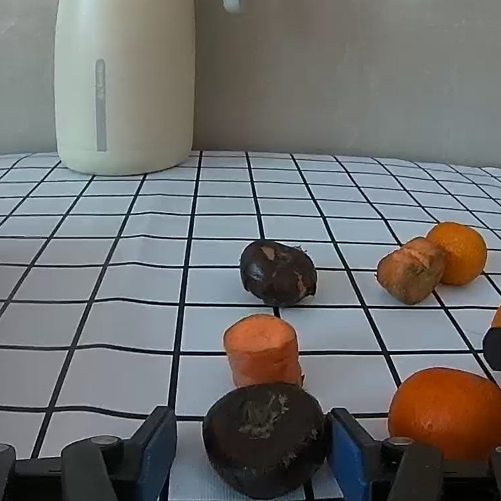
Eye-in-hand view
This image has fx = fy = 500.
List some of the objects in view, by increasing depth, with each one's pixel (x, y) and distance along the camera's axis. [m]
- orange carrot piece: [259, 348]; 0.180 m
- brown vegetable chunk: [410, 273]; 0.244 m
- orange fruit: [465, 249]; 0.265 m

